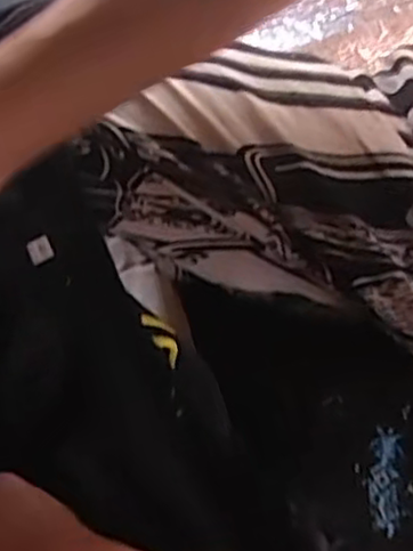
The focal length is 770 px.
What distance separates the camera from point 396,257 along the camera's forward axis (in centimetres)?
41.1

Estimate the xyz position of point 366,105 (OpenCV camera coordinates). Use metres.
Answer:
(0.090, -0.097, 0.443)

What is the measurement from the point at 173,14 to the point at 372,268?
0.524ft

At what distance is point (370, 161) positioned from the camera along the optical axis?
16.71 inches

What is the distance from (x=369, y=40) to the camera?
63.3 cm

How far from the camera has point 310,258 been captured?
1.341ft

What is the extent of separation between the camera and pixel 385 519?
1.271 feet

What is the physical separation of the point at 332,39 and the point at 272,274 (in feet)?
0.96

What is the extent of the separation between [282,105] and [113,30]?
0.12 m

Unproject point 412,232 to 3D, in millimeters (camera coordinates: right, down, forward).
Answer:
(104, -24, 409)

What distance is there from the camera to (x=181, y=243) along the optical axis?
42.6 cm

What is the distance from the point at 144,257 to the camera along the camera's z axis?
17.69 inches

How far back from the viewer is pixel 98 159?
0.42 meters

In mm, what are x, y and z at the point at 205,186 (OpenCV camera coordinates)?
(-1, -49, 416)

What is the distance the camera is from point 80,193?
1.377 feet
